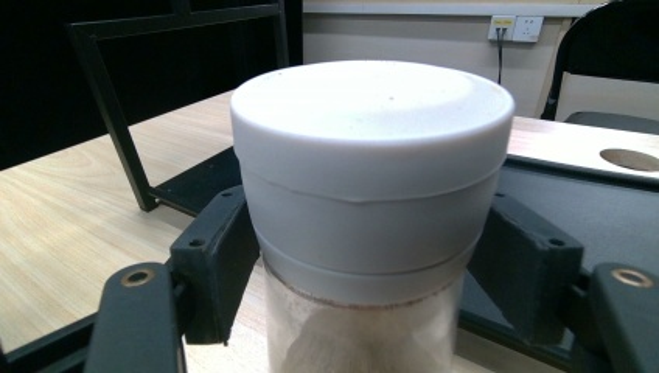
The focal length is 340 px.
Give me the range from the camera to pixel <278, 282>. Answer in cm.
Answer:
The depth is 7.8 cm.
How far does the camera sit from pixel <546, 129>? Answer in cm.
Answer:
About 52.9 cm.
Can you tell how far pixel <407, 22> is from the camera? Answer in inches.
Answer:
I'd estimate 57.3 in.
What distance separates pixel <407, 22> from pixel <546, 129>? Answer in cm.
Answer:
Around 111.5 cm, point to point.
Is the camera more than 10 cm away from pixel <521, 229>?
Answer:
No
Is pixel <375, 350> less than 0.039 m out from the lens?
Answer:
No
